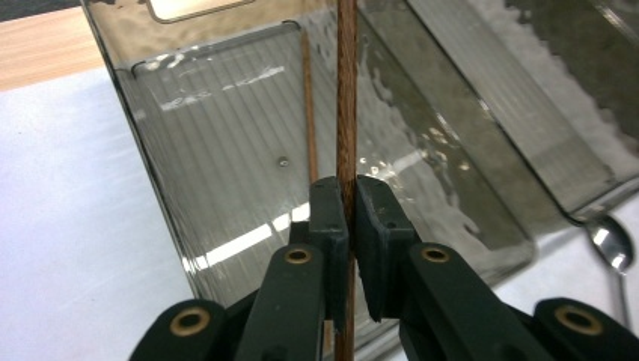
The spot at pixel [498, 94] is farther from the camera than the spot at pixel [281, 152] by 5 cm.
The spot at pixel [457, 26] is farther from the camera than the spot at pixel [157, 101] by 8 cm.
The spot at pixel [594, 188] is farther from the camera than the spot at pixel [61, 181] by 6 cm.
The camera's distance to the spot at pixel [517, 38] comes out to 31 cm.
